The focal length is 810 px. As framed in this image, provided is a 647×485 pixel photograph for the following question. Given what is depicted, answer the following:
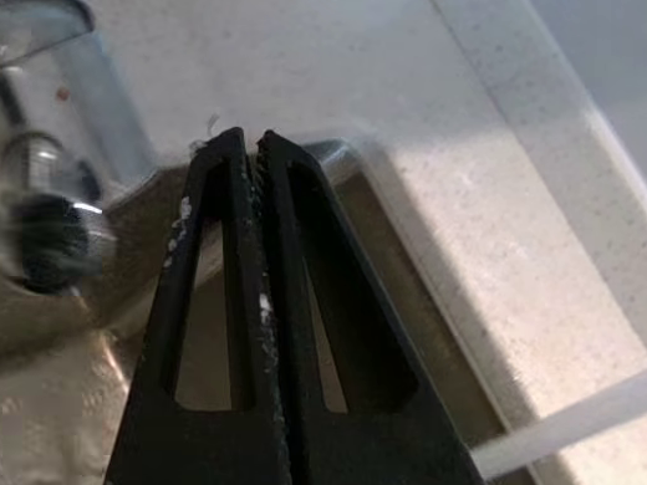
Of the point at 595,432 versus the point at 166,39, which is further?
the point at 595,432

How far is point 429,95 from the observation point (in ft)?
1.739

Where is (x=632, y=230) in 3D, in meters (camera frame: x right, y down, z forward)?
(0.176, -0.008, 0.507)

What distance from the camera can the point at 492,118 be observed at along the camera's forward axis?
1.729 ft

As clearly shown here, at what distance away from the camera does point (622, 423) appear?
503 mm

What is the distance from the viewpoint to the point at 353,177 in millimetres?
431

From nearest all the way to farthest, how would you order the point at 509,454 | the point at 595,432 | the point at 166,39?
the point at 166,39 < the point at 509,454 < the point at 595,432

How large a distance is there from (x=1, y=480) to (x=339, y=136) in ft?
0.824

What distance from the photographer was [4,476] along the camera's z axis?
0.407 meters

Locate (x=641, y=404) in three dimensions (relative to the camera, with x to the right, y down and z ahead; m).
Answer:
(0.179, 0.093, 0.509)

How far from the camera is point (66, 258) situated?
153mm

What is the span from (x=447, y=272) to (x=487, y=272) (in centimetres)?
4.4

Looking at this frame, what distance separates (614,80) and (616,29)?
0.029 metres

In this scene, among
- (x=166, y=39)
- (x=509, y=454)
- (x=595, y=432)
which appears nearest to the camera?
(x=166, y=39)

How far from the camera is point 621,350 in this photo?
20.25 inches

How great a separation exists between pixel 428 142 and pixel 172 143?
0.229 metres

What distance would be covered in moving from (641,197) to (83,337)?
13.22 inches

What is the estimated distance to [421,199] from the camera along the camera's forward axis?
1.506 feet

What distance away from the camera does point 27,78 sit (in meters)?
0.149

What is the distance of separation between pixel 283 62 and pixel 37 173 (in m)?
0.275

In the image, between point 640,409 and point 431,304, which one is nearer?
point 431,304

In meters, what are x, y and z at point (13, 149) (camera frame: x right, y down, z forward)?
(-0.059, -0.018, 0.146)

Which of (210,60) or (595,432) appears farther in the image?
(595,432)
